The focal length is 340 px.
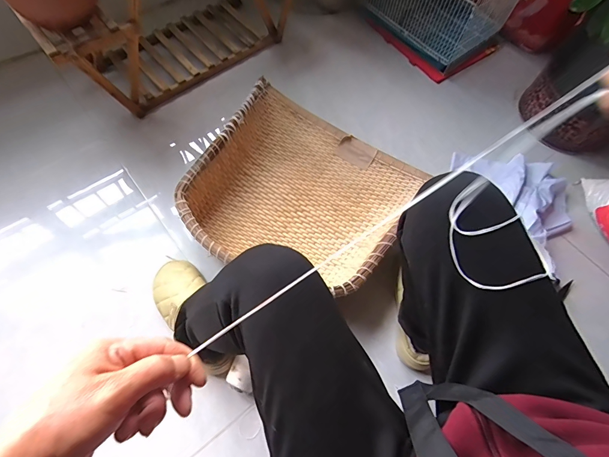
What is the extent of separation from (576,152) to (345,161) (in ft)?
2.38

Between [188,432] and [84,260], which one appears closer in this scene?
[188,432]

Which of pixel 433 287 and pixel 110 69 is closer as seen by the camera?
pixel 433 287

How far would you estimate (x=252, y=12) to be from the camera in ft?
4.39

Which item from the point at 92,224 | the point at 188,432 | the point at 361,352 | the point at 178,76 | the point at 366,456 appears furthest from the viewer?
the point at 178,76

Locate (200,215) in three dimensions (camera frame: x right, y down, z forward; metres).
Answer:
(-0.263, -0.033, 0.872)

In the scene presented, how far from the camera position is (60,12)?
2.585 feet

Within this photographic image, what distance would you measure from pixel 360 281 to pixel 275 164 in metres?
0.45

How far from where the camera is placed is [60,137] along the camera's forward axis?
3.331 ft

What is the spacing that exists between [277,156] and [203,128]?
1.017 ft

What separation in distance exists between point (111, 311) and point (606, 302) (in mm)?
1209

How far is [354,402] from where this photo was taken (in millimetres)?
341

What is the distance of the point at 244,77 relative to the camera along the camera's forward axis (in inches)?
45.73

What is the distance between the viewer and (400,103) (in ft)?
3.84

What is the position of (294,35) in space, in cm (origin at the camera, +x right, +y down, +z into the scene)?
(-3.6, -70.7, 126.9)

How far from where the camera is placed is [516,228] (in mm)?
415

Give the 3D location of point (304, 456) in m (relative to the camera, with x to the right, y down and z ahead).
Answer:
(0.000, 0.216, 0.325)

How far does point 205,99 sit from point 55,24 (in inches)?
15.74

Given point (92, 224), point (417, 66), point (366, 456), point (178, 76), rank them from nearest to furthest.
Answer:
1. point (366, 456)
2. point (92, 224)
3. point (178, 76)
4. point (417, 66)

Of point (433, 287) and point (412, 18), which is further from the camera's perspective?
point (412, 18)

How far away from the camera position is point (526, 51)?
137.4 cm

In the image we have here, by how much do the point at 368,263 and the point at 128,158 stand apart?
0.79 m

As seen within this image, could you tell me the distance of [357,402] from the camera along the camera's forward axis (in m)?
0.34
